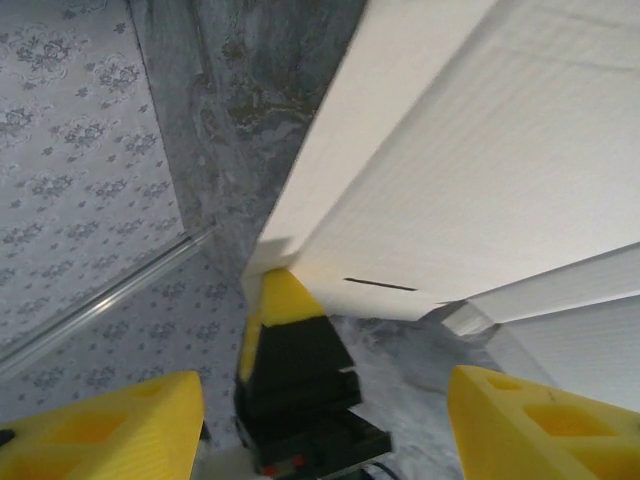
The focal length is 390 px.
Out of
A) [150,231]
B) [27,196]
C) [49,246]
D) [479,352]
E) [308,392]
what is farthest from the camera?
[150,231]

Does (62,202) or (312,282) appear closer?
(312,282)

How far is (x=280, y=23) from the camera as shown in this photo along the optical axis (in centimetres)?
26.7

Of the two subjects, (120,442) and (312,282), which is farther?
(312,282)

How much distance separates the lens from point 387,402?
54.2 cm

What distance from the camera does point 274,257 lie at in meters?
0.20

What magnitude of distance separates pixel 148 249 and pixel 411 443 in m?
0.60

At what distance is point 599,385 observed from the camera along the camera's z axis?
24.4cm

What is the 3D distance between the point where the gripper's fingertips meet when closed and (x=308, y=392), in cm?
12.4

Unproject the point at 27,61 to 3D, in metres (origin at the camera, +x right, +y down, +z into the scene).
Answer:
(-0.297, -0.181, 0.391)

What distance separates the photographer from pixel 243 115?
0.38 meters

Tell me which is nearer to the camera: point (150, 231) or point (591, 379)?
point (591, 379)

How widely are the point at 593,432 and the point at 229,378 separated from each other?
75.6 centimetres

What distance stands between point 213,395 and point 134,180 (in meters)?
0.41

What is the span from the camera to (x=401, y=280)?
25.1cm

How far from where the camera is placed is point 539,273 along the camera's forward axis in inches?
9.04

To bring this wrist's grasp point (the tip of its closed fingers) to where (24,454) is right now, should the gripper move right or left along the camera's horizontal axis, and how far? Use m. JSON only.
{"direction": "left", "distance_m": 0.046}

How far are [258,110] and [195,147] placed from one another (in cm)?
19.7

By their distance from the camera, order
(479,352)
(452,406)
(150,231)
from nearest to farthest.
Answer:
(452,406), (479,352), (150,231)

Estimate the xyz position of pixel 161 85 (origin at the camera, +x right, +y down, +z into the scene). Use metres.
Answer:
(-0.198, -0.192, 0.481)

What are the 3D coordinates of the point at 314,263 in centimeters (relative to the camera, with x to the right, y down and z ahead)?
(-0.4, 1.3, 22.0)

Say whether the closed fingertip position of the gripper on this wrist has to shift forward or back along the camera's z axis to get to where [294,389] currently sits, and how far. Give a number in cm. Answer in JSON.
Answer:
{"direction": "forward", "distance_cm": 11.2}

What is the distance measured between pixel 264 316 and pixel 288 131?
7.33 inches

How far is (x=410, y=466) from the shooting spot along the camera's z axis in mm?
637

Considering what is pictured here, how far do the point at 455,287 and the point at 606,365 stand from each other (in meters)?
0.10

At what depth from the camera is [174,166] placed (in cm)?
63.2

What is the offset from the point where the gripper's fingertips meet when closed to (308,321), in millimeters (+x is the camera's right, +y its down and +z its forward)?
(-8, 8, 117)
